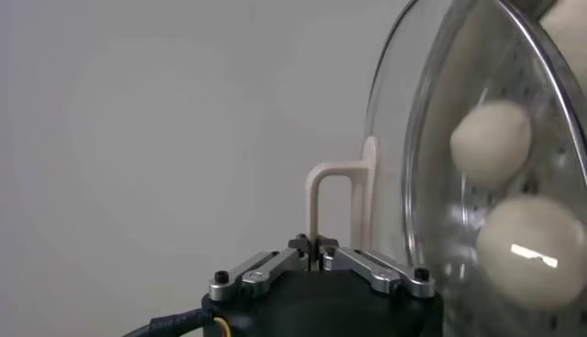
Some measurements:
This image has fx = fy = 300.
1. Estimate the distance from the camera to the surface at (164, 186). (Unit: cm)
56.6 cm.
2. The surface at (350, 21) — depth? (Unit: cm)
50.8 cm.
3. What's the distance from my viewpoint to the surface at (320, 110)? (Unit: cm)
53.5 cm.
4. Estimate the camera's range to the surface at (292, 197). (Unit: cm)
56.3 cm.
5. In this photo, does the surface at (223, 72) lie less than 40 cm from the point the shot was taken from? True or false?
False.
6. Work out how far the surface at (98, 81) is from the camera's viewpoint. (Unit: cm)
53.8 cm.
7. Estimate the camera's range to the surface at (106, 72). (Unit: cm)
53.5 cm.
